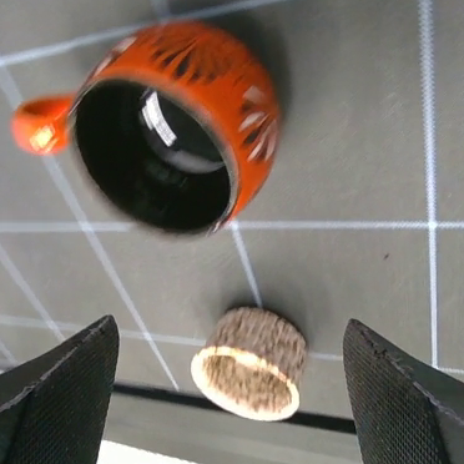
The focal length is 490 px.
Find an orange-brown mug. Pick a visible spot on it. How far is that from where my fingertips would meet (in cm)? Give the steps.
Where the fingertips would meet: at (229, 329), depth ≈ 14.9 cm
Orange-brown mug: at (175, 120), depth ≈ 22.2 cm
Forward = object depth - fingertip depth = 22.2 - 14.9 = 7.3 cm
Right of the fingertips ≈ -2.6 cm
Down from the fingertips ≈ -8.6 cm
Straight-line distance = sqrt(forward^2 + right^2 + down^2) = sqrt(7.3^2 + (-2.6)^2 + (-8.6)^2) = 11.6 cm
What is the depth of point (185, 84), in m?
0.17
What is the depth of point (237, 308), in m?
0.32
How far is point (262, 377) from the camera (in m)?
0.35
